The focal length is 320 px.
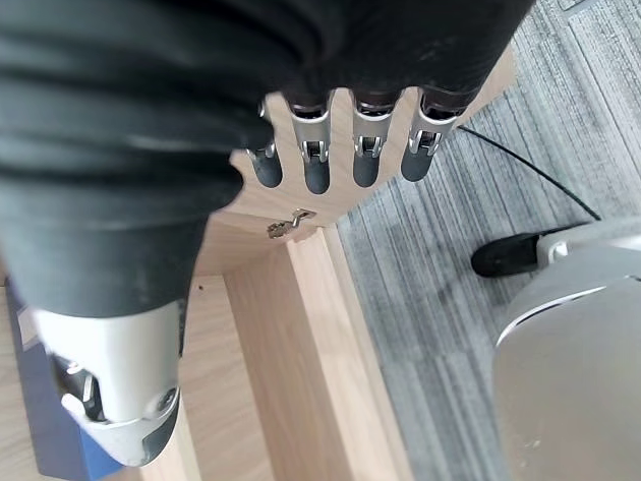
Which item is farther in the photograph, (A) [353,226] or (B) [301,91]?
(A) [353,226]

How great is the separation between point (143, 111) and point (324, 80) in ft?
0.149

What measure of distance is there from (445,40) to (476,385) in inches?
26.30

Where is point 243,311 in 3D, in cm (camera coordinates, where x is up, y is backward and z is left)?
(-17.9, -78.5, 19.4)

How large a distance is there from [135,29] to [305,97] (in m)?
0.058

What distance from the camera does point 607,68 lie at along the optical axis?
0.511m

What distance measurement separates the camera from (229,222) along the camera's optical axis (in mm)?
514

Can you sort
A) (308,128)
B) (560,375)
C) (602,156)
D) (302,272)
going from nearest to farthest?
(308,128) < (560,375) < (602,156) < (302,272)

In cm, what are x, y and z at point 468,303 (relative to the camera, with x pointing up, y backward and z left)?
(-11.8, -60.7, -27.4)

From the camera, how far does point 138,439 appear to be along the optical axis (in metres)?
0.084

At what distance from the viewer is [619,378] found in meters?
0.157

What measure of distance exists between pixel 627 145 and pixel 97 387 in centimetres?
69.0

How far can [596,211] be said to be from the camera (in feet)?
1.699

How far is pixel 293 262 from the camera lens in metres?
0.723

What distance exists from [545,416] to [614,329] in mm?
60

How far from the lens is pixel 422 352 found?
25.38 inches

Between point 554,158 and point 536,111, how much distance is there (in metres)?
0.084

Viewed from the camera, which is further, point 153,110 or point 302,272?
point 302,272

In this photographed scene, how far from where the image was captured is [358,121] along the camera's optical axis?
5.34 inches

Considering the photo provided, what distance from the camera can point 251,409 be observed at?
75.7cm

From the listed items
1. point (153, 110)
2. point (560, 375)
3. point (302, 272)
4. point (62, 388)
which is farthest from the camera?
point (302, 272)

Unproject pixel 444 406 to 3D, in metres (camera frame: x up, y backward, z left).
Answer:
(-0.323, -0.623, -0.240)
